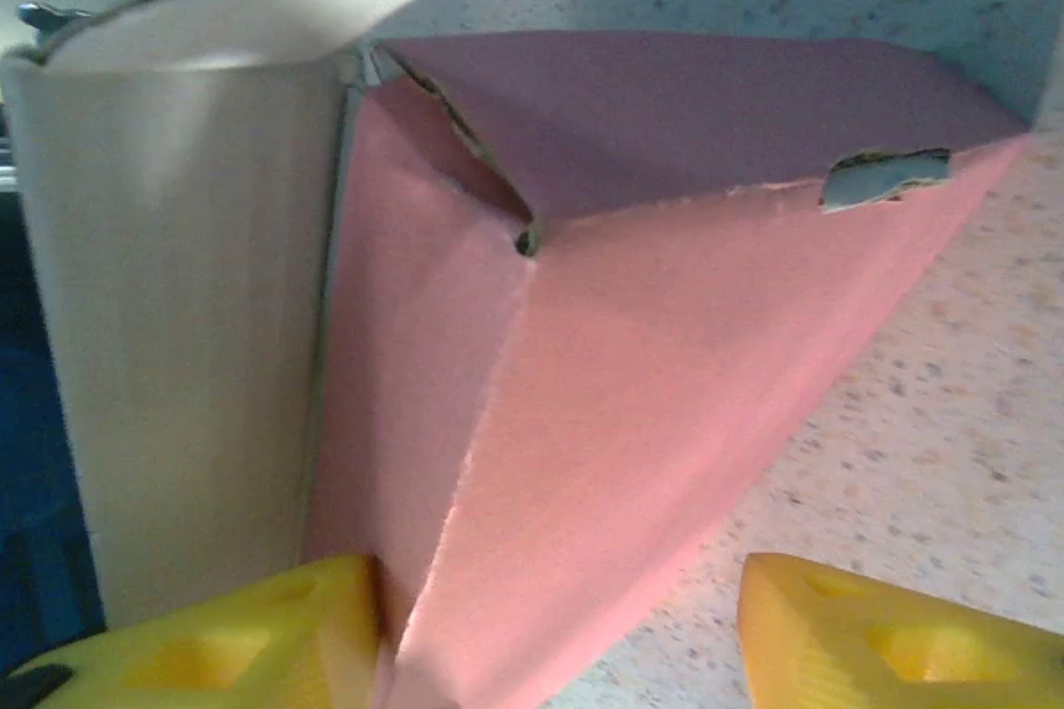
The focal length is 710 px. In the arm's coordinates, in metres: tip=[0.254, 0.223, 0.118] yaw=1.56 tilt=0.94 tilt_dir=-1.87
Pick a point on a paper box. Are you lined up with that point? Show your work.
Paper box: at (598, 298)
Where the gripper would land, going straight down: (944, 416)
Error right in the image ≈ 0.016 m (measured parallel to the ground, though from here the point appears left of the landing spot)
Error up in the image ≈ 0.042 m
Image right, in the arm's axes = (cos(yaw), sin(yaw)) = (cos(1.56), sin(1.56)) = (0.011, 1.000)
Image up, in the arm's axes = (-sin(yaw), cos(yaw)) = (-1.000, 0.011)
Move = error right × image right + error up × image up = 0.016 × (0.011, 1.000) + 0.042 × (-1.000, 0.011) = (-0.042, 0.016) m
New position = tip + move = (0.254, 0.223) + (-0.042, 0.016) = (0.212, 0.239) m
Distance to move = √((-0.042)² + 0.016²) = 0.045 m
Lined up (within 0.02 m)? 0.045 ≥ 0.02, so no
